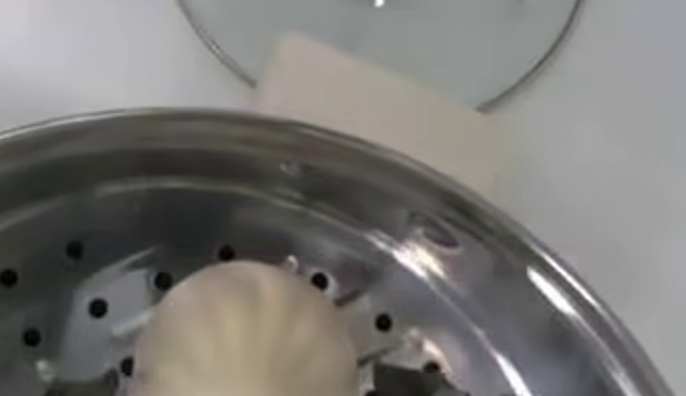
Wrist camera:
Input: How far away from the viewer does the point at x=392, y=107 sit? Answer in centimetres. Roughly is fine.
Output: 42 cm
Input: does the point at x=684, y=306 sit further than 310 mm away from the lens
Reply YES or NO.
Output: YES
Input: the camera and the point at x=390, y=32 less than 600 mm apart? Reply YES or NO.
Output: YES
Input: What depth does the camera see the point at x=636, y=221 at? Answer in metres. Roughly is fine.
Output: 0.47 m
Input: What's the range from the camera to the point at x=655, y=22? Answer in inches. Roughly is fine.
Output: 20 in
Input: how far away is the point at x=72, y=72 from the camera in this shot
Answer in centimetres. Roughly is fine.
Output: 39 cm
